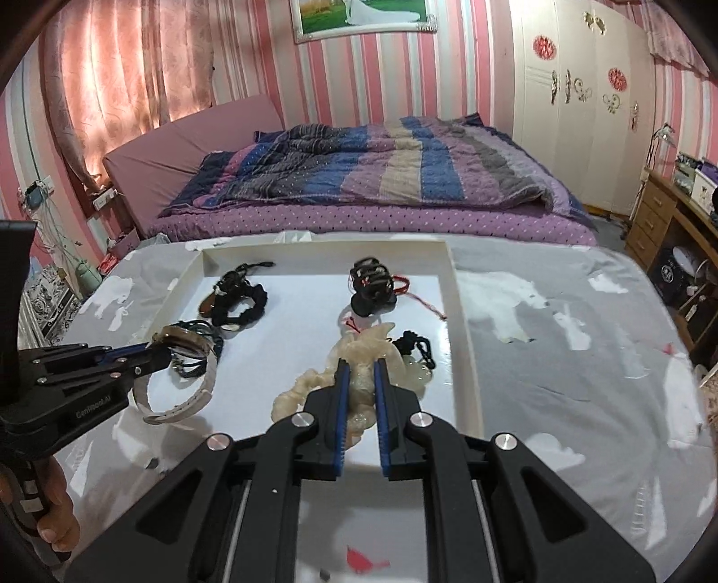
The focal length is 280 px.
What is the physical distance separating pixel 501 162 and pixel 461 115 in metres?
1.462

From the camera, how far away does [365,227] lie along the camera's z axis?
979 millimetres

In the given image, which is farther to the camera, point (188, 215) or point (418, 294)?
point (188, 215)

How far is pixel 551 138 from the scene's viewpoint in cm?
156.2

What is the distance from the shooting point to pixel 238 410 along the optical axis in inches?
8.31

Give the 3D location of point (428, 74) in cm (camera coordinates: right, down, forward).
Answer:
(63.8, -204.4, 191.1)

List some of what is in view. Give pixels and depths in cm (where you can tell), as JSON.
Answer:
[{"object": "wooden desk", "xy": [664, 211]}, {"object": "watch", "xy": [184, 363], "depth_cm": 24.2}, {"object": "striped quilt", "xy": [382, 166], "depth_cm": 119.6}, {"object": "cream scrunchie", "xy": [359, 354], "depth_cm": 13.0}]

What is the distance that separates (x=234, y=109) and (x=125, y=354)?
2489mm

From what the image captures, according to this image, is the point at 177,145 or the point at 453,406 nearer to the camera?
the point at 453,406

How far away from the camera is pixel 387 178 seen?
1068 mm

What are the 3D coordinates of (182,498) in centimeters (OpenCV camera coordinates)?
(-4.2, 4.8, 4.2)

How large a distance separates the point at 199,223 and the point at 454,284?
1.271 m

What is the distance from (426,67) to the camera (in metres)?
1.856

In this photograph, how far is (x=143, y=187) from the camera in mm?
1122

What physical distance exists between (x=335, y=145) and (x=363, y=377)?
1.624m

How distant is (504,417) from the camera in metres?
0.187

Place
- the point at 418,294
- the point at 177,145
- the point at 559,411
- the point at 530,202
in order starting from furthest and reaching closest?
the point at 177,145
the point at 530,202
the point at 418,294
the point at 559,411

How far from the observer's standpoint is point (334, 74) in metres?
2.049
